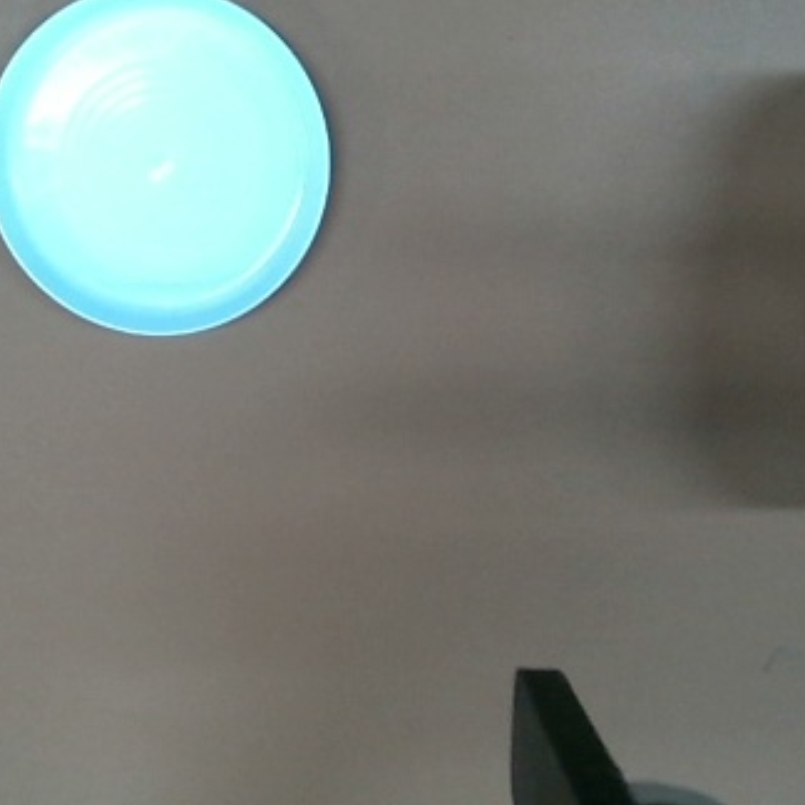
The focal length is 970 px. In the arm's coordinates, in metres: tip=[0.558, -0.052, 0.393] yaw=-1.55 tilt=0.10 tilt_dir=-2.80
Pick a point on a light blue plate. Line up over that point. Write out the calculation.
Light blue plate: at (157, 142)
Where the gripper would land: (249, 342)
Offset right in the picture ≈ -0.047 m
Offset up in the picture ≈ 0.113 m
Picture right, in the arm's axes = (cos(yaw), sin(yaw)) = (cos(-1.55), sin(-1.55)) = (0.021, -1.000)
Picture up, in the arm's axes = (-sin(yaw), cos(yaw)) = (1.000, 0.021)
Move = offset right * picture right + offset up * picture up = -0.047 * (0.021, -1.000) + 0.113 * (1.000, 0.021) = (0.112, 0.049) m
Target = tip + move = (0.558, -0.052) + (0.112, 0.049) = (0.670, -0.003) m
Distance to move = sqrt(0.112^2 + 0.049^2) = 0.122 m
Lined up to begin with (within 0.02 m)? 0.122 >= 0.02, so no
